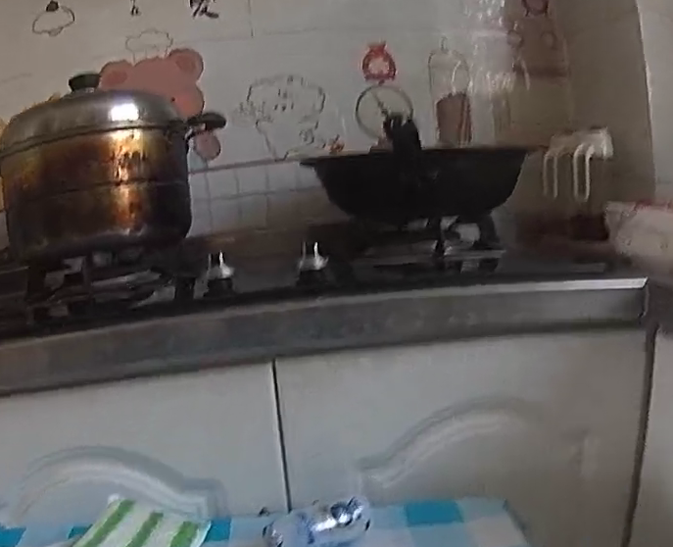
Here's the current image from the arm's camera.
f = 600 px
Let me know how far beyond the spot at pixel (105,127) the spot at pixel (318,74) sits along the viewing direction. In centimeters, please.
38.3 cm
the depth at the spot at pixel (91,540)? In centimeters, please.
40.5 cm
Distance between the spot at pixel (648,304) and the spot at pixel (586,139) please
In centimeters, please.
42.8 cm
